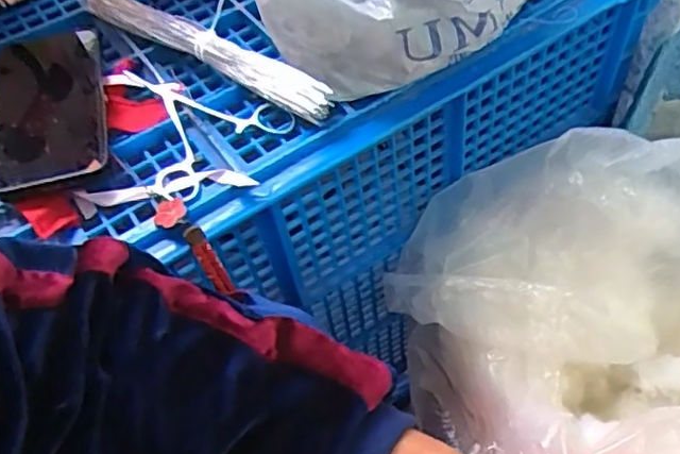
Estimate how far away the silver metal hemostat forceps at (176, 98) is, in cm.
49.8
